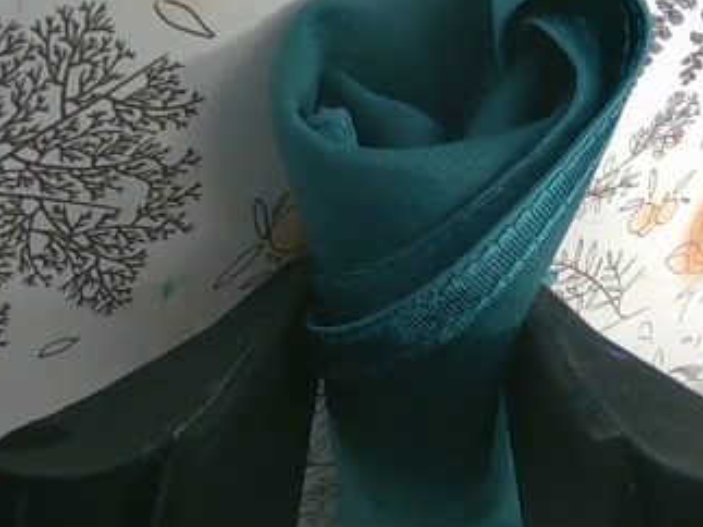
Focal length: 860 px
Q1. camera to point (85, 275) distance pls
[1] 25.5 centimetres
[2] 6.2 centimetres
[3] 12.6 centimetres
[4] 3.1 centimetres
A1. 3

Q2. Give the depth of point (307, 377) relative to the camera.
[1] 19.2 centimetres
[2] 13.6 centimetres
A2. 2

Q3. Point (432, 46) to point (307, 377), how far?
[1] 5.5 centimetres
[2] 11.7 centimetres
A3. 1

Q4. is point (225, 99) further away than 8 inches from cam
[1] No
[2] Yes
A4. 1

